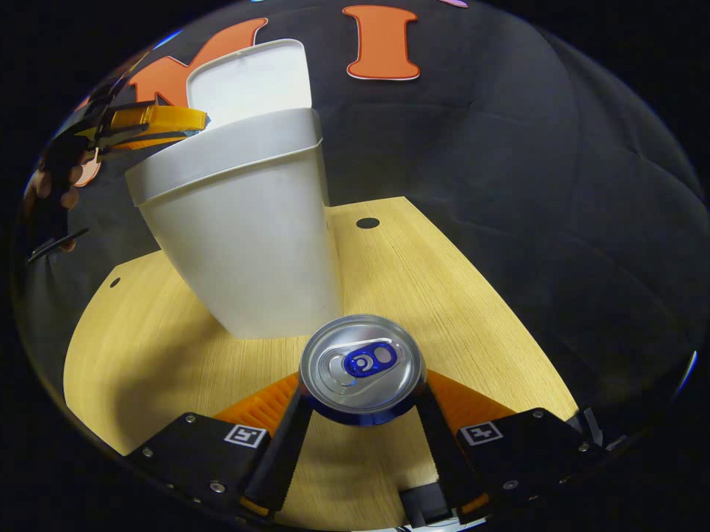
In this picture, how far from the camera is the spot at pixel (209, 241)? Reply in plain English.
Approximately 7.3 inches.
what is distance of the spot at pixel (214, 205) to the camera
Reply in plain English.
The spot at pixel (214, 205) sits about 6.4 inches away.
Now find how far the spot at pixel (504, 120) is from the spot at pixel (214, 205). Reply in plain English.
About 25.0 inches apart.
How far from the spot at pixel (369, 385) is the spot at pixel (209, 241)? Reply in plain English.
Around 7.3 inches.
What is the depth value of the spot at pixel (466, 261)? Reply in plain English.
Estimated at 15.1 inches.
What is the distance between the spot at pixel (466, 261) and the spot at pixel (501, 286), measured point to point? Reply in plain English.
About 15.1 inches apart.
